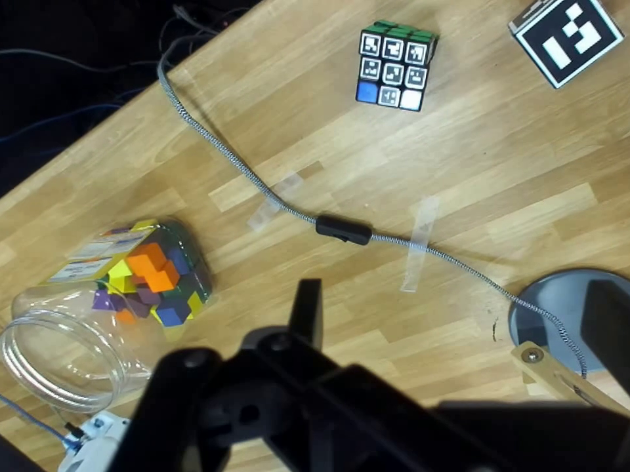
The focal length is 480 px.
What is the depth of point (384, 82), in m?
0.39
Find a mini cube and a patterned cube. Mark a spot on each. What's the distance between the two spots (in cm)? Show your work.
Mini cube: pixel (565, 30), depth ≈ 34.4 cm
Patterned cube: pixel (396, 46), depth ≈ 36.8 cm
Gap across the image ≈ 11.9 cm
Depth gap = 36.8 − 34.4 = 2.4 cm
Total distance = √(gap across the image² + depth gap²) = √(11.9² + 2.4²) = 12.1 cm
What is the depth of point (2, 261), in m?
0.65
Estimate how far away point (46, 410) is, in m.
0.81
